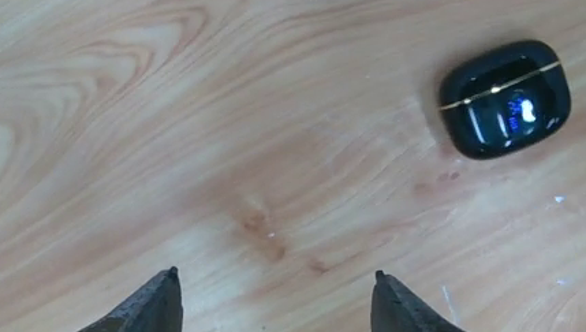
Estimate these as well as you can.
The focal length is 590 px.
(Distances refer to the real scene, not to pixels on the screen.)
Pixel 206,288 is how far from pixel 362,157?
95 millimetres
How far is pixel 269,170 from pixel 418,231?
75 millimetres
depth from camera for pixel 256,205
273 millimetres
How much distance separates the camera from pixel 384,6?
268 millimetres
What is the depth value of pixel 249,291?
277 millimetres
